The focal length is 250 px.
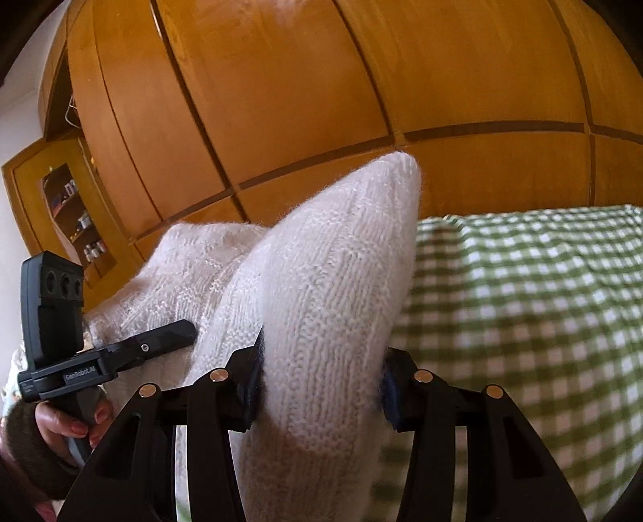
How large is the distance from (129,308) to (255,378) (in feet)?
0.472

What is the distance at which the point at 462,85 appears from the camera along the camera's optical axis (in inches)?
10.44

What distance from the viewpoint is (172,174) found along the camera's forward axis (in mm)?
575

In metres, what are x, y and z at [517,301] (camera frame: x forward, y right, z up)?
(0.183, 0.189, -0.037)

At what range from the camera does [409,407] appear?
0.064 m

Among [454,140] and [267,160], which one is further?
[267,160]

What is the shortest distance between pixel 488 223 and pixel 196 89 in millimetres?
617

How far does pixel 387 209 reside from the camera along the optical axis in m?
0.123

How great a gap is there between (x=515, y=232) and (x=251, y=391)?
1.136 feet

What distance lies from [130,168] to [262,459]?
36.37 inches

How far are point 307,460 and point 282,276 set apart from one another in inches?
2.98

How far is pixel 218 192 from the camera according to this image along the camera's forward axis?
561mm

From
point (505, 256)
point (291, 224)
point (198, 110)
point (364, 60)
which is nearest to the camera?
point (291, 224)

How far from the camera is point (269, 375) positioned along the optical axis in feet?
0.273

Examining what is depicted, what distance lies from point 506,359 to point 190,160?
693 millimetres

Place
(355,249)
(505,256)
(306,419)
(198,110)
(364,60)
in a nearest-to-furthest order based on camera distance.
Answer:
1. (306,419)
2. (355,249)
3. (505,256)
4. (364,60)
5. (198,110)

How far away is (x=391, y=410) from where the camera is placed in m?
0.071

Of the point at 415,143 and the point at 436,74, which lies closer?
the point at 436,74

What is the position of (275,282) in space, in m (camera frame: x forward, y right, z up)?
(0.109, -0.020, -0.009)

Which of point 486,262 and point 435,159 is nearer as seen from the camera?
point 486,262

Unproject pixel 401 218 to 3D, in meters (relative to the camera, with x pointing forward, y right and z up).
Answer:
(0.122, 0.041, 0.022)

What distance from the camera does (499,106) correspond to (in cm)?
25.8

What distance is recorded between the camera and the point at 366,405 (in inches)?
3.07
